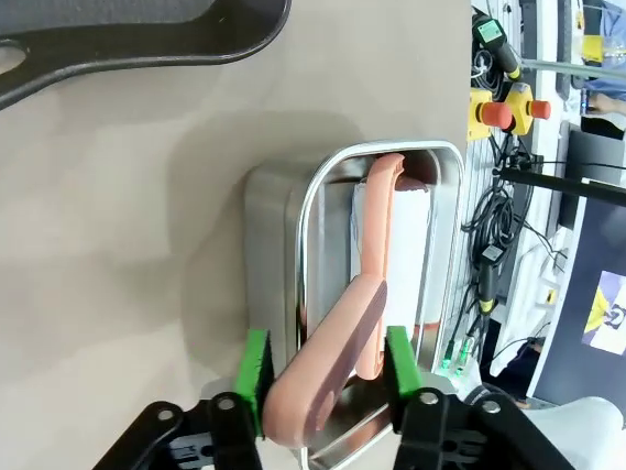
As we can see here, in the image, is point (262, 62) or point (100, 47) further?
point (262, 62)

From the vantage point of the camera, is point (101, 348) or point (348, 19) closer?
point (101, 348)

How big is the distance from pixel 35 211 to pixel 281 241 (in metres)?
0.098

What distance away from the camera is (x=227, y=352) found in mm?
205

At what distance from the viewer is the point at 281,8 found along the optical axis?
0.463ft

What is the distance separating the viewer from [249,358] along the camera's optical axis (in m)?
0.129

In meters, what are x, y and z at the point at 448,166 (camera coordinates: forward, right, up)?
(0.217, 0.077, 0.039)

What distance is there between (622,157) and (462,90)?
1005mm

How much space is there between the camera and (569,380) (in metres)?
0.874

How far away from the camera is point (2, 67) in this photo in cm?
10.2

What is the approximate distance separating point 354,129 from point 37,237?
177 mm

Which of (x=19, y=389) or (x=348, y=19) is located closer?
(x=19, y=389)

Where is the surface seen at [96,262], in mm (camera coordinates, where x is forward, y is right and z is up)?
(146, -88, -11)

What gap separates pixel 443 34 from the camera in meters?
0.273

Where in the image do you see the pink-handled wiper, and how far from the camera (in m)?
[340, 340], 0.152 m

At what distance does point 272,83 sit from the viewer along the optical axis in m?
0.184

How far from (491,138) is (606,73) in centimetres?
30.3

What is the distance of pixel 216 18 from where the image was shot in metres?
0.145
